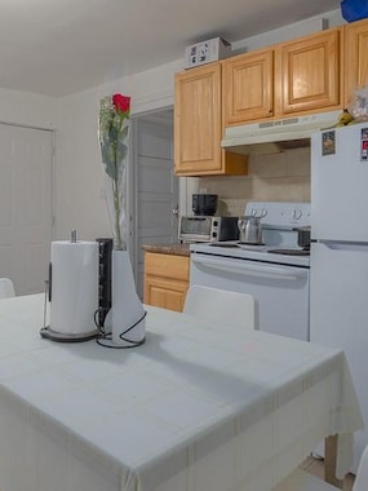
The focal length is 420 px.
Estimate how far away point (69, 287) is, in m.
1.17
